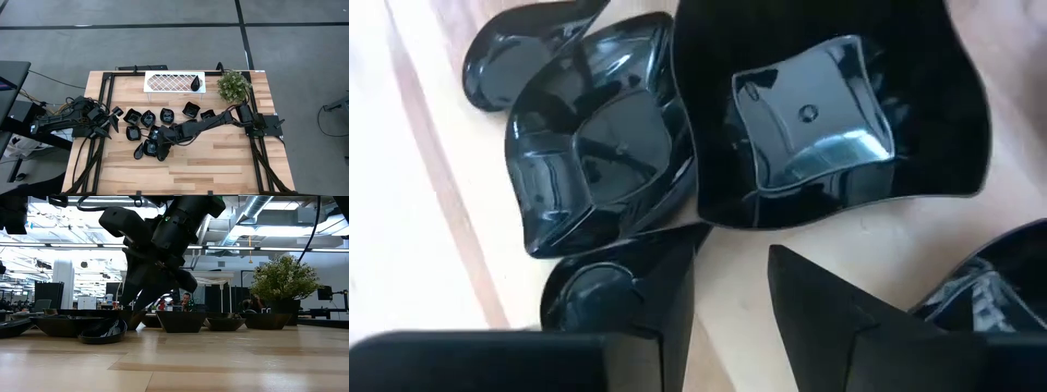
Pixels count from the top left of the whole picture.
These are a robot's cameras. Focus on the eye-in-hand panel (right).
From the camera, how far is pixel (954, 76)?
4.0 inches
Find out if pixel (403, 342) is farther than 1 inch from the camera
yes
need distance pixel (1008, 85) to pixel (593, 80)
5.8 inches
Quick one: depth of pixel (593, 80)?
5.3 inches
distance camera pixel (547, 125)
5.6 inches
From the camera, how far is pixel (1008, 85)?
4.7 inches
